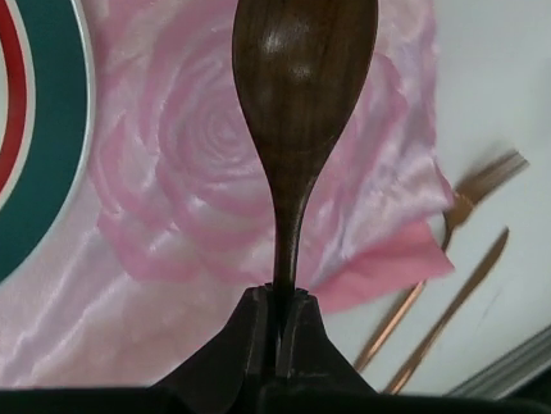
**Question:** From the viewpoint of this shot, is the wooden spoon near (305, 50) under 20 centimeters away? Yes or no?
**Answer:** Yes.

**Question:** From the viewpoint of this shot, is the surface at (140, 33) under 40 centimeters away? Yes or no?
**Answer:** Yes.

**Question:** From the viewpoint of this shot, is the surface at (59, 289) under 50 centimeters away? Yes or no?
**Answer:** Yes.

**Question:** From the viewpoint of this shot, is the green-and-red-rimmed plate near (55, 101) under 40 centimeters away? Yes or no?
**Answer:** Yes.

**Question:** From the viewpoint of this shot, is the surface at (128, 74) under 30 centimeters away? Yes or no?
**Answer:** Yes.

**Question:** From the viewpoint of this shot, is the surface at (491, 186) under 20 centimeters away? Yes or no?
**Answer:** No.

